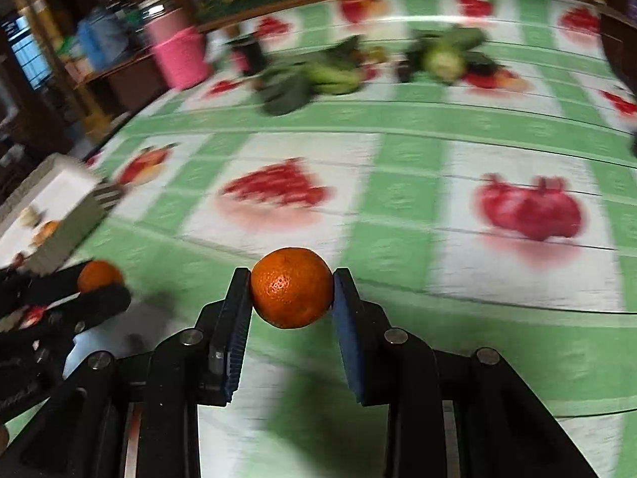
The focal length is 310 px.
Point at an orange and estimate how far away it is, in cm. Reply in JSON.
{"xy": [290, 281], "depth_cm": 10.8}
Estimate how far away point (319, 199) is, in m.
0.231
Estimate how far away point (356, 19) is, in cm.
46.4
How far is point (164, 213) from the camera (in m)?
0.277
